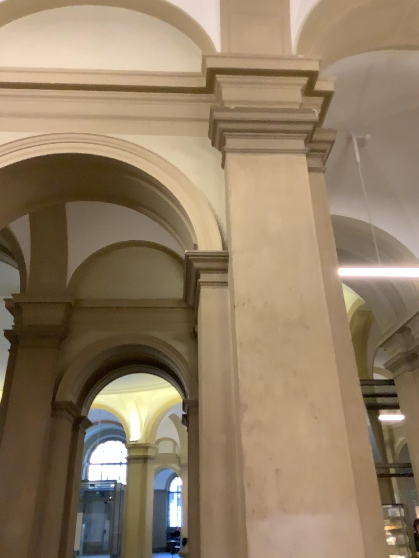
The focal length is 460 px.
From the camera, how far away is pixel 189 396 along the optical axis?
8.55 feet

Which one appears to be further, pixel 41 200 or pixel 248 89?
pixel 41 200

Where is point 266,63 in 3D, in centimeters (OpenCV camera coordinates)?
(43, -155, 338)

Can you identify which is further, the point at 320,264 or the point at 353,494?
the point at 320,264

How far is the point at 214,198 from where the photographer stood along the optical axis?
316cm

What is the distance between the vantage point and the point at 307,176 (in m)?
3.20

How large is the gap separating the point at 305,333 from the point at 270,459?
698mm

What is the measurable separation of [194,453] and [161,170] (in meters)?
1.90

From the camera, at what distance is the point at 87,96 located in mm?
3494

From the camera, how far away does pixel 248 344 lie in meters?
2.49

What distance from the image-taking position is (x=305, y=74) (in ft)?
11.5

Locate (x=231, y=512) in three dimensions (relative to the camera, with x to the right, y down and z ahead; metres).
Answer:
(0.11, 1.16, 2.22)

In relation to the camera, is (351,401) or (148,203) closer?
(351,401)

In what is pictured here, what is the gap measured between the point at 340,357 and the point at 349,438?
44 cm

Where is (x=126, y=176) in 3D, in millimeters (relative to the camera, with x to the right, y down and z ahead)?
(-606, -716, 3391)

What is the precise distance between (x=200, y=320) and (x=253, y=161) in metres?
1.13

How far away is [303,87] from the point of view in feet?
11.5

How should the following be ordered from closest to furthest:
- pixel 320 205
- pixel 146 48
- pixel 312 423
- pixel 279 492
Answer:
pixel 279 492
pixel 312 423
pixel 320 205
pixel 146 48

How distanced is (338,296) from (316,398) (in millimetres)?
704

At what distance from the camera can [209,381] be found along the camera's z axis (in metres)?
2.59

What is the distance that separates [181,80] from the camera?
354cm

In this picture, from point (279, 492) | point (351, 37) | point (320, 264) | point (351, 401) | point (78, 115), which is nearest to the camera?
point (279, 492)

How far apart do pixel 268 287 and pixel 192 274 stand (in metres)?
0.72
